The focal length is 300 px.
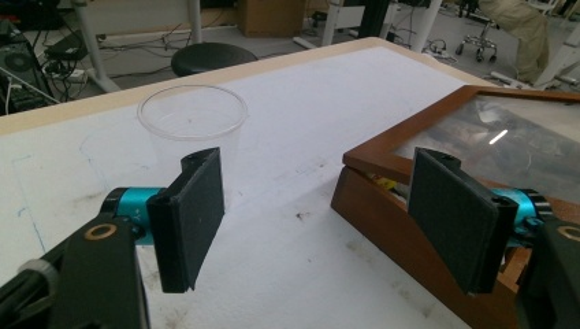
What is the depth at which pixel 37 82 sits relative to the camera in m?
1.286

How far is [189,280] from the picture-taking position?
3.07 inches

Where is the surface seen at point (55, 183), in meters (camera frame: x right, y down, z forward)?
(-0.203, 0.016, 0.255)

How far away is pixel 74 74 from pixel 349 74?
1723mm

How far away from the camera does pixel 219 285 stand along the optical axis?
20.6 cm

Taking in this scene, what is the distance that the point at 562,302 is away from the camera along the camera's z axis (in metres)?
0.057

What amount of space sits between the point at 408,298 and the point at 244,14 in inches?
103.84

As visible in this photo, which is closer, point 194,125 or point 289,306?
point 289,306

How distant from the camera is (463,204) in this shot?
0.078 metres

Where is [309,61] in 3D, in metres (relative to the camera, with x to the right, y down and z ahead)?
(0.036, -0.189, 0.543)

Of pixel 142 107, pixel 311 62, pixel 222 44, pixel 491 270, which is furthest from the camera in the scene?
pixel 222 44

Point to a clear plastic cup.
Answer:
(192, 119)

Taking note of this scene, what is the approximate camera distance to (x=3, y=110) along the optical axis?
1.138 meters

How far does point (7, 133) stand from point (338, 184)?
13.06 inches

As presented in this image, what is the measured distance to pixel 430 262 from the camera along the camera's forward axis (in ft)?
0.696

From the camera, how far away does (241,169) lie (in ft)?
0.979

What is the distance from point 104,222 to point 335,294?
0.587ft

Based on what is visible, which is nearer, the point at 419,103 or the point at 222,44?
the point at 419,103
